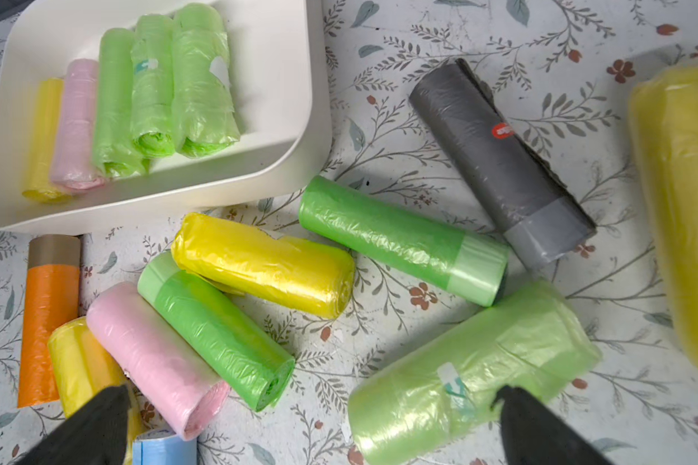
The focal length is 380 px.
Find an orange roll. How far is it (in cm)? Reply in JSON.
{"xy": [52, 291], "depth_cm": 36.6}
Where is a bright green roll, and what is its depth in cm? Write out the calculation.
Location: (522, 345)
Edge pixels: (355, 443), (578, 320)
Span in the image = sqrt((578 - 355)^2 + (443 - 320)^2) = 255 px
True span ≈ 14.5 cm
Depth = focal length * true span / span in the image = 380 * 14.5 / 255 = 21.6 cm
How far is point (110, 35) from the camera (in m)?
0.41
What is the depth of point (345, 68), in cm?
35.5
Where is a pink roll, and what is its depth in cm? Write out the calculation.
Location: (171, 375)
Edge pixels: (97, 297), (211, 419)
Span in the image = sqrt((211 - 97)^2 + (419 - 297)^2) = 167 px
True span ≈ 13.6 cm
Depth = focal length * true span / span in the image = 380 * 13.6 / 167 = 30.9 cm
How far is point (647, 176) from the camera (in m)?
0.23
